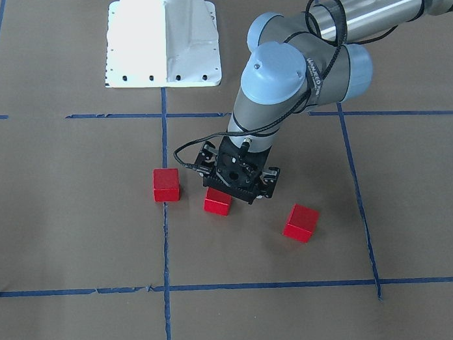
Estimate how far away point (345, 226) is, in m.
0.904
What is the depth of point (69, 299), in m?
0.817
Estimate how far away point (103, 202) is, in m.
0.899
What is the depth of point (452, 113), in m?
1.030
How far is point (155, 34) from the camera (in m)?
0.971
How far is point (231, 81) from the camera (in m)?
1.044
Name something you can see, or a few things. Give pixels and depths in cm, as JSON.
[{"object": "torn horizontal blue tape", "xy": [46, 292], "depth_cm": 82.0}, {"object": "wrinkled vertical blue tape", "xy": [345, 137], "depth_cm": 99.7}]
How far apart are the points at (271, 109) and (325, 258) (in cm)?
38.2
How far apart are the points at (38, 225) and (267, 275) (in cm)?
45.4
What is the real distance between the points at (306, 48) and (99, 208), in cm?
48.0
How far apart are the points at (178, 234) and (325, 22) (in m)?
0.445
